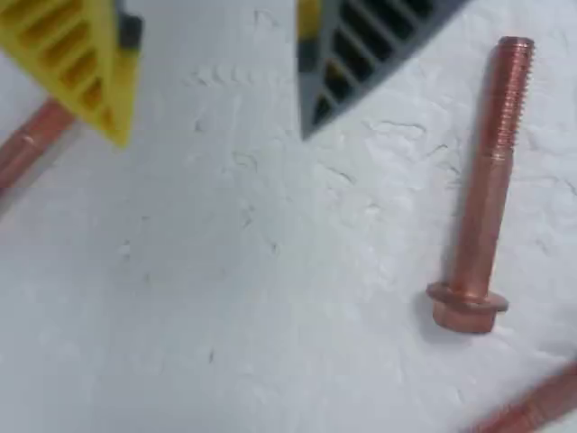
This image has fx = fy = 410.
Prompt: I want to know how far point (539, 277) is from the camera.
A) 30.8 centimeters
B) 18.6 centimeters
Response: B

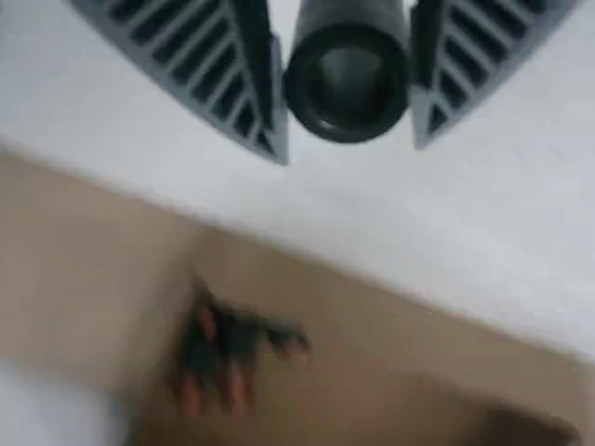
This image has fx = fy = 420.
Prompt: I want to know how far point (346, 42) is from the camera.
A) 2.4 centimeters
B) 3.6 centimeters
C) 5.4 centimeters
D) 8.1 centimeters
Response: D

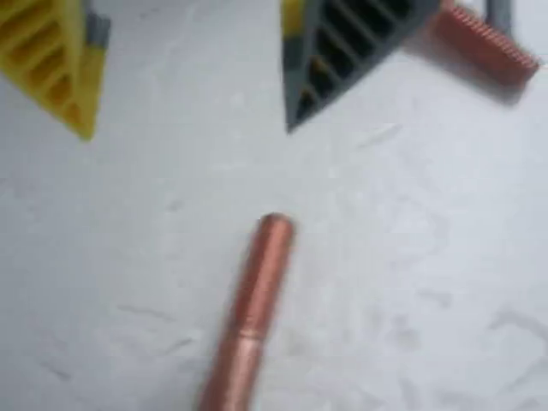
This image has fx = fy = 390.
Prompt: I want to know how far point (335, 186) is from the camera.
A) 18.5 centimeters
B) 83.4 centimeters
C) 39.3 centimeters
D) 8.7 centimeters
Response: A

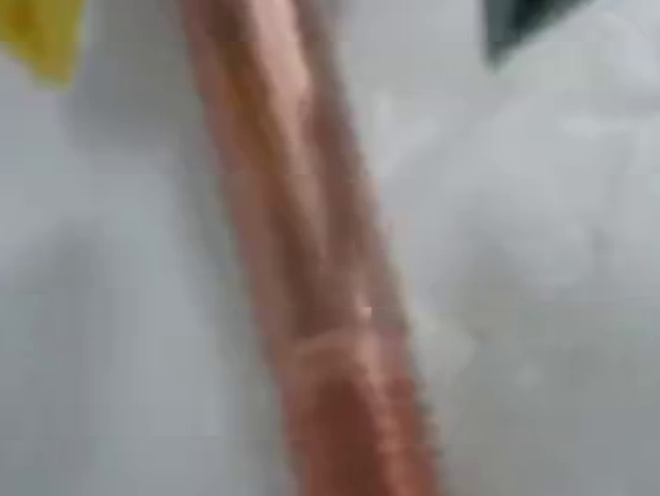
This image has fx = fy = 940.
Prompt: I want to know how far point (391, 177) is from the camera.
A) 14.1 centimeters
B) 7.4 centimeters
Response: A

